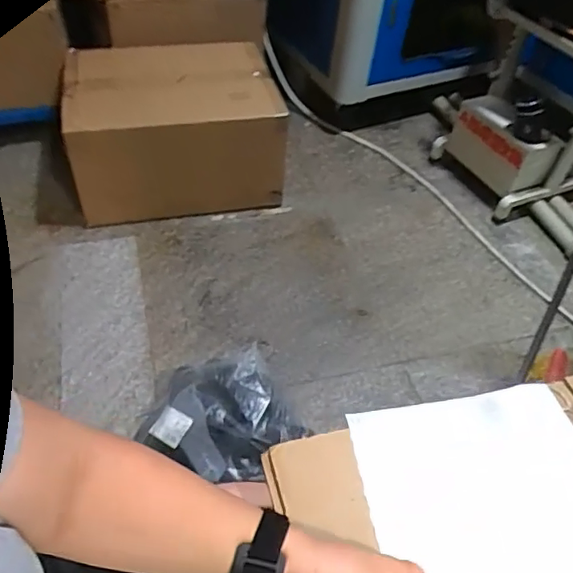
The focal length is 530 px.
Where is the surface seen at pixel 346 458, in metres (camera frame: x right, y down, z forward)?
(0.062, 0.180, 0.556)

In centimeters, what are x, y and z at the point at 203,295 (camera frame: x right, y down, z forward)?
(-23.6, 2.6, 151.4)

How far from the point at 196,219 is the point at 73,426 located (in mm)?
1349

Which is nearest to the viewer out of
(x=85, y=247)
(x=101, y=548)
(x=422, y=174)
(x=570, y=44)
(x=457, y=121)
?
(x=101, y=548)

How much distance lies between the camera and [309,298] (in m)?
1.54

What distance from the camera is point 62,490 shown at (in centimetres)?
35.7

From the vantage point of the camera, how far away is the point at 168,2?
178.8cm

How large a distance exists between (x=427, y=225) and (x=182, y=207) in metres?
0.78

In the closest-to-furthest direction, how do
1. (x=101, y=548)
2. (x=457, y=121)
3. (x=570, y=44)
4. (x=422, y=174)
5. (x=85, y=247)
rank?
(x=101, y=548), (x=570, y=44), (x=85, y=247), (x=457, y=121), (x=422, y=174)

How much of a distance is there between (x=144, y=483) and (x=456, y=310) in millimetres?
1278

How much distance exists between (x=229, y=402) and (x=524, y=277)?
3.430 feet

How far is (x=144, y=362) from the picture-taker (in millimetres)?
1334

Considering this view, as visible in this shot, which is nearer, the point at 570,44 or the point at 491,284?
the point at 570,44

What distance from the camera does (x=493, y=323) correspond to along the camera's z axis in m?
1.48

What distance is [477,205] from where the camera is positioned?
1798mm

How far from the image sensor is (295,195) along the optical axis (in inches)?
69.65

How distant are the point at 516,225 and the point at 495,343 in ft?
1.77

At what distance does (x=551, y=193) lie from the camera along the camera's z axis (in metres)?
1.77

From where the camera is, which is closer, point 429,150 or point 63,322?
point 63,322

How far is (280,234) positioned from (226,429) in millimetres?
822

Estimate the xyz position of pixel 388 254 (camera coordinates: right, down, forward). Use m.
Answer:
(0.316, -0.099, 1.660)

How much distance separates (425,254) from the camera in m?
1.67

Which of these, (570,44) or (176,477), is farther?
(570,44)
